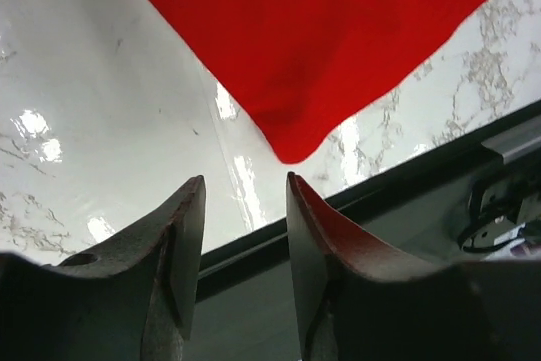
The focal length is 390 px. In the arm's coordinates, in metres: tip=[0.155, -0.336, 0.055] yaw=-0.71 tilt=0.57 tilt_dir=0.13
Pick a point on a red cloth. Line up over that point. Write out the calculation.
Red cloth: pixel (309, 0)
Going straight down, the gripper lands at: (207, 139)
Offset right in the image ≈ 0.045 m
Offset up in the image ≈ 0.061 m
Image right, in the arm's axes = (cos(yaw), sin(yaw)) = (cos(-0.71), sin(-0.71)) = (0.758, -0.652)
Image up, in the arm's axes = (-sin(yaw), cos(yaw)) = (0.652, 0.758)
Move = offset right × image right + offset up × image up = 0.045 × (0.758, -0.652) + 0.061 × (0.652, 0.758) = (0.074, 0.017) m
New position = tip + move = (0.155, -0.336) + (0.074, 0.017) = (0.229, -0.319) m
Distance to move = √(0.074² + 0.017²) = 0.076 m
Already lined up (within 0.02 m)? 0.076 ≥ 0.02, so no
